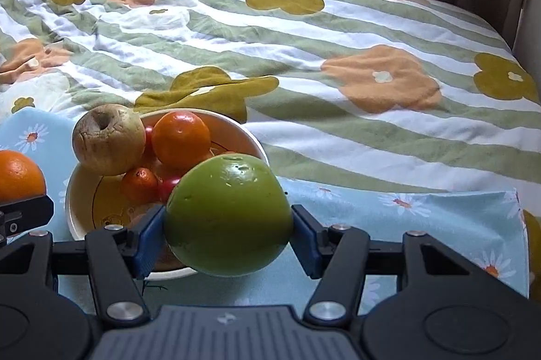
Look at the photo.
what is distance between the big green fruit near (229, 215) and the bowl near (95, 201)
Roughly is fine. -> 0.26 meters.
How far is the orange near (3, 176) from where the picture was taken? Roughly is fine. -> 0.16 meters.
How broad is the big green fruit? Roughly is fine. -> 0.05 meters.
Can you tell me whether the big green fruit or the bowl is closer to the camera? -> The big green fruit.
